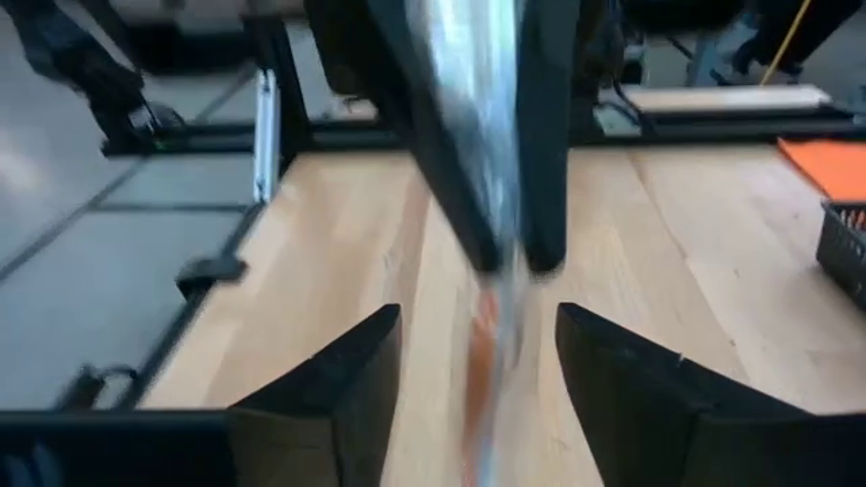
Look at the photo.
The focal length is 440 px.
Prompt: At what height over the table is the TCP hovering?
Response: Approximately 0.183 m.

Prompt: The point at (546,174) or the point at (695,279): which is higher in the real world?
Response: The point at (546,174).

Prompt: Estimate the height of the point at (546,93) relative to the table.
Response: Approximately 0.236 m.

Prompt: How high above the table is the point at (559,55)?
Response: Approximately 0.241 m.

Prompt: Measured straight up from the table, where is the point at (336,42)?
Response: Approximately 0.240 m.

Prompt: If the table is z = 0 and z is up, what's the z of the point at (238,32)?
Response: Approximately 0.238 m.

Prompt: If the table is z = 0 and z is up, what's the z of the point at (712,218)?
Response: Approximately 0.000 m.

